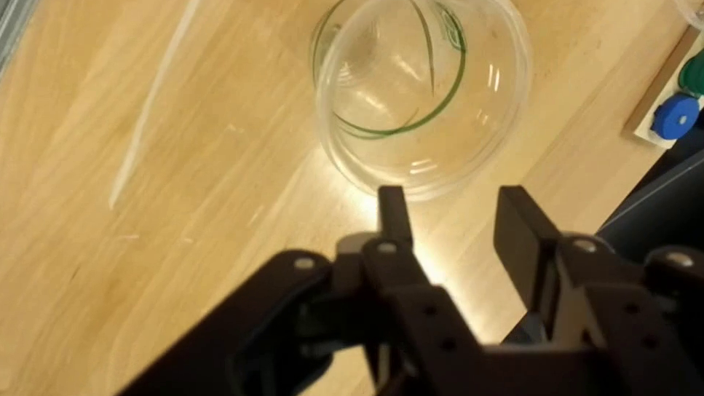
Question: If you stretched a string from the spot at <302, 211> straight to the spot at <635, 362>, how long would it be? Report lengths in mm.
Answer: The distance separating the spot at <302, 211> and the spot at <635, 362> is roughly 289 millimetres.

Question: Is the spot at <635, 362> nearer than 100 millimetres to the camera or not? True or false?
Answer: true

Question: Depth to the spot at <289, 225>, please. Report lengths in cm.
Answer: The camera sees the spot at <289, 225> at a depth of 36.1 centimetres.

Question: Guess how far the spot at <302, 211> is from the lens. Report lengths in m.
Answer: From the lens, the spot at <302, 211> is about 0.360 metres away.

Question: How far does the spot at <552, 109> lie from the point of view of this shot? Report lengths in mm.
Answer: In camera coordinates, the spot at <552, 109> has a depth of 394 millimetres.

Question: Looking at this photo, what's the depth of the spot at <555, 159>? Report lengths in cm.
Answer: From the viewpoint of this photo, the spot at <555, 159> is 42.2 centimetres away.

